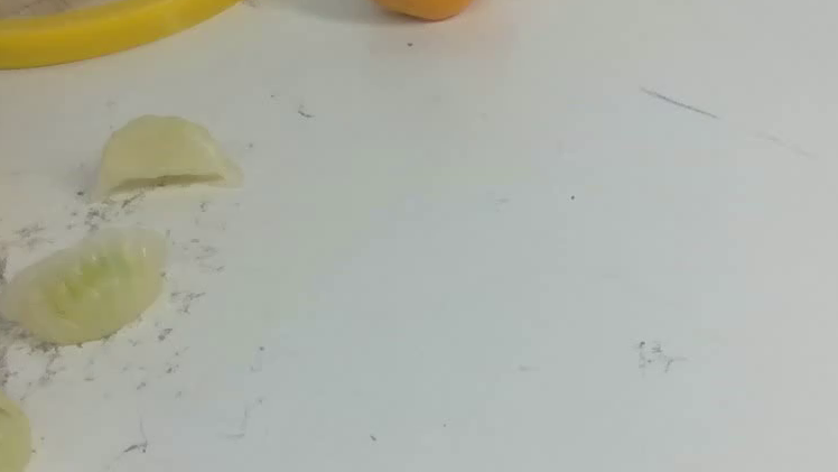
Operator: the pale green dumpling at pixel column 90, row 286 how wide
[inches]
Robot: 1.3 in.
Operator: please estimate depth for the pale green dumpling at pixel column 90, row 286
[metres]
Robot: 0.348 m.
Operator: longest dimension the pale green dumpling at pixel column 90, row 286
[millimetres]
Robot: 55 mm.
